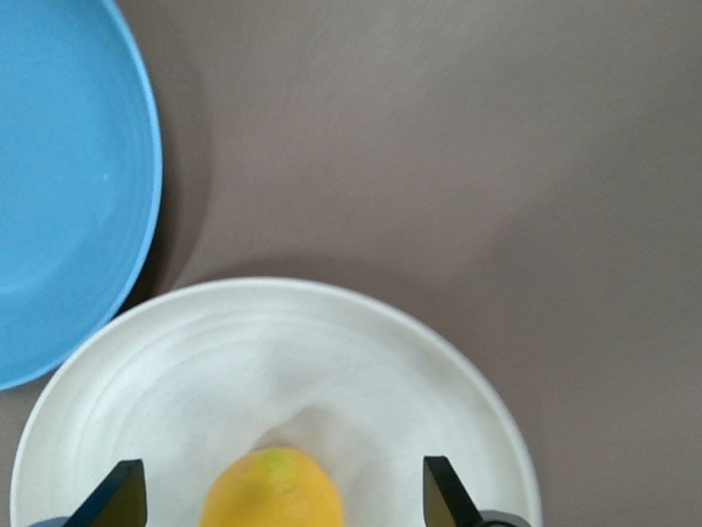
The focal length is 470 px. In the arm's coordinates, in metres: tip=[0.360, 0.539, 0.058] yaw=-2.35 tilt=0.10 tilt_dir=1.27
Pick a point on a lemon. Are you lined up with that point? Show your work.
Lemon: pixel (273, 517)
Going straight down, the gripper lands at: (300, 408)
Offset right in the image ≈ -0.006 m
Offset up in the image ≈ -0.024 m
Image right, in the arm's axes = (cos(yaw), sin(yaw)) = (cos(-2.35), sin(-2.35)) = (-0.703, -0.711)
Image up, in the arm's axes = (-sin(yaw), cos(yaw)) = (0.711, -0.703)
Move = offset right × image right + offset up × image up = -0.006 × (-0.703, -0.711) + (-0.024) × (0.711, -0.703) = (-0.013, 0.021) m
Goal = tip + move = (0.360, 0.539) + (-0.013, 0.021) = (0.347, 0.560) m
Distance to move = √((-0.013)² + 0.021²) = 0.025 m
Lined up (within 0.02 m)? 0.025 ≥ 0.02, so no
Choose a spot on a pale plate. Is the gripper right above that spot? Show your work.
Pale plate: pixel (168, 403)
Going straight down, the gripper lands at: (300, 408)
Offset right in the image ≈ -0.060 m
Offset up in the image ≈ 0.002 m
Image right, in the arm's axes = (cos(yaw), sin(yaw)) = (cos(-2.35), sin(-2.35)) = (-0.703, -0.711)
Image up, in the arm's axes = (-sin(yaw), cos(yaw)) = (0.711, -0.703)
Move = offset right × image right + offset up × image up = -0.060 × (-0.703, -0.711) + 0.002 × (0.711, -0.703) = (0.044, 0.041) m
Goal = tip + move = (0.360, 0.539) + (0.044, 0.041) = (0.404, 0.580) m
Distance to move = √(0.044² + 0.041²) = 0.060 m
Lined up (within 0.02 m)? 0.060 ≥ 0.02, so no
